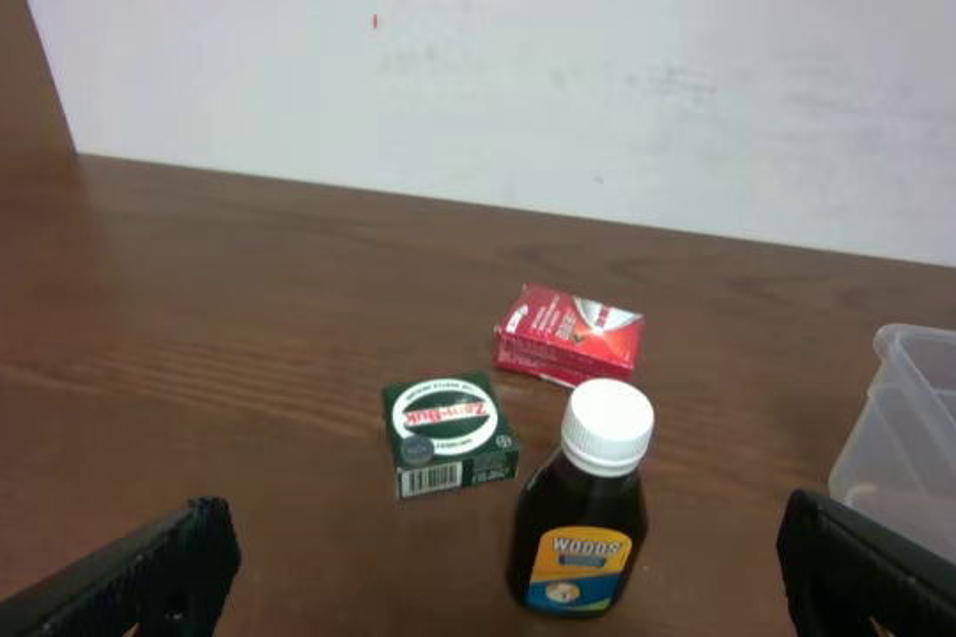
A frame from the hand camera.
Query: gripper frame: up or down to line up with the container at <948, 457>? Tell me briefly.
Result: Move down.
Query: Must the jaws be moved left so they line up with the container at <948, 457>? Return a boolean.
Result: false
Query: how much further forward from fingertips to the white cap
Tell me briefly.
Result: 8.8 centimeters.
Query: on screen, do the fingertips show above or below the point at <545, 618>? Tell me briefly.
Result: The fingertips appear above the point at <545, 618> in the 2D image.
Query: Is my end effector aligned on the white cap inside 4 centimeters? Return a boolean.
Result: false
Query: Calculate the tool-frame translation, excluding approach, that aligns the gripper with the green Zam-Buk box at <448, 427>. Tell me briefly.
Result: Move 2.3 centimeters to the left and 11.0 centimeters down.
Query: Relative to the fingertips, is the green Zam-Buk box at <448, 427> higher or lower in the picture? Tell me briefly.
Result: The green Zam-Buk box at <448, 427> is higher in the picture.
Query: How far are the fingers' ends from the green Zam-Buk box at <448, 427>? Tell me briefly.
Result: About 20.8 centimeters from the green Zam-Buk box.
